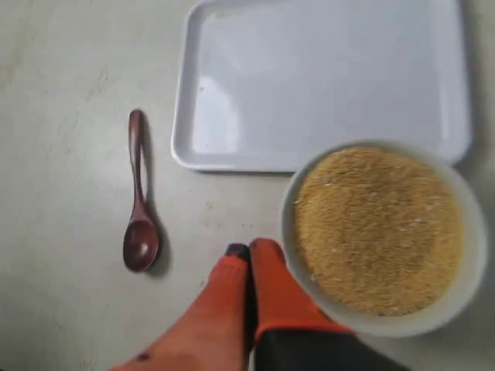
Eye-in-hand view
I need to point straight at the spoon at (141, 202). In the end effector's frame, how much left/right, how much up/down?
10.4 cm left; 9.0 cm down
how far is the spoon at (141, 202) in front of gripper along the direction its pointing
24.6 cm
